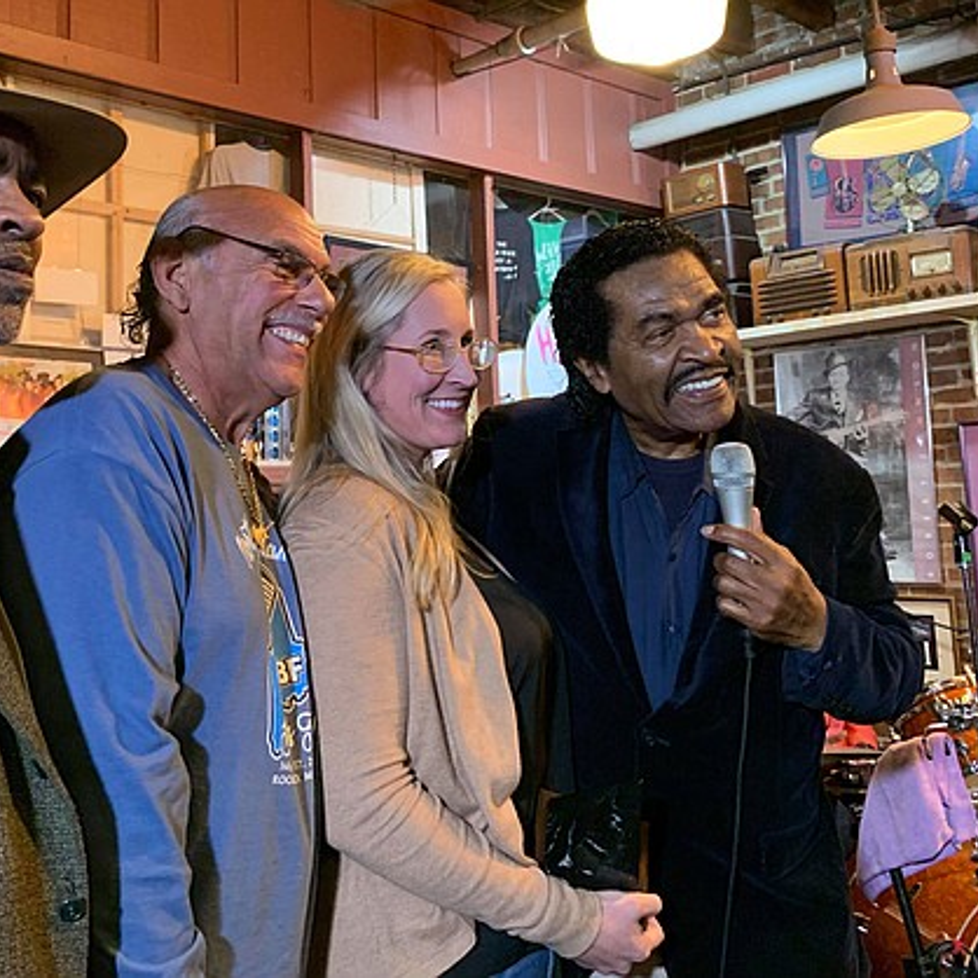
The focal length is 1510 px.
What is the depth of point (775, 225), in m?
4.056
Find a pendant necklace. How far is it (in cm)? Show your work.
Location: (232, 462)
Edges: (167, 359), (267, 541)
Apparent size = sqrt((267 - 167)**2 + (541 - 359)**2) = 208 px
True size ~ 19.9 cm
Depth = focal length * true size / apparent size = 1510 * 19.9 / 208 = 144.5 cm
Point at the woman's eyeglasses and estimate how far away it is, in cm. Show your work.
Location: (450, 354)
Edges: (382, 347), (497, 354)
Apparent size = sqrt((497 - 382)**2 + (354 - 347)**2) = 115 px
True size ~ 12.4 cm
Depth = focal length * true size / apparent size = 1510 * 12.4 / 115 = 162.8 cm
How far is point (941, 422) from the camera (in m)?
3.649
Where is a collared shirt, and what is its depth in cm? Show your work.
Location: (656, 562)
Edges: (618, 417), (665, 700)
Apparent size = sqrt((665 - 618)**2 + (700 - 417)**2) = 287 px
True size ~ 32.5 cm
Depth = focal length * true size / apparent size = 1510 * 32.5 / 287 = 171.0 cm
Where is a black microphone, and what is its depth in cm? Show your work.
Location: (733, 485)
Edges: (731, 443), (740, 555)
Apparent size = sqrt((740 - 731)**2 + (555 - 443)**2) = 112 px
True size ~ 11.5 cm
Depth = focal length * true size / apparent size = 1510 * 11.5 / 112 = 155.0 cm
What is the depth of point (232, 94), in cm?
317.6
